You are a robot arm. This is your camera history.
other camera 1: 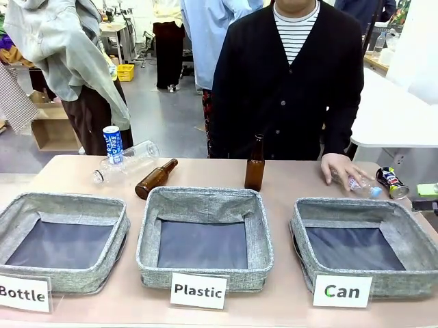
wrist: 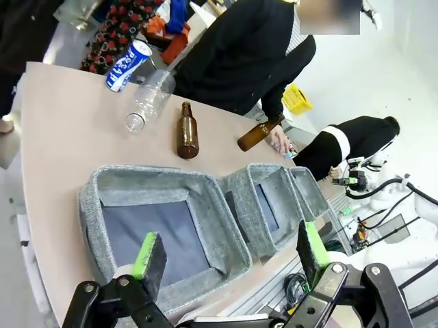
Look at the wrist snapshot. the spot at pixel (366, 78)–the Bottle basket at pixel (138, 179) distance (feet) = 11.8
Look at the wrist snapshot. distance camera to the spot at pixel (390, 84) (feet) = 9.0
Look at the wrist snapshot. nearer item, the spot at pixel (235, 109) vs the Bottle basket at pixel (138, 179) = Bottle basket at pixel (138, 179)
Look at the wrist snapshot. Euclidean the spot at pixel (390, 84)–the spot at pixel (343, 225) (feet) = 7.6
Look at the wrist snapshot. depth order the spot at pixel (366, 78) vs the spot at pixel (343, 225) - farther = spot at pixel (366, 78)
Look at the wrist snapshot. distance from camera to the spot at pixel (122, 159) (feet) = 1.5
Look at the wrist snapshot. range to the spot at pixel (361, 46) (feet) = 8.6
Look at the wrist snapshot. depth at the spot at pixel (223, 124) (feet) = 2.9
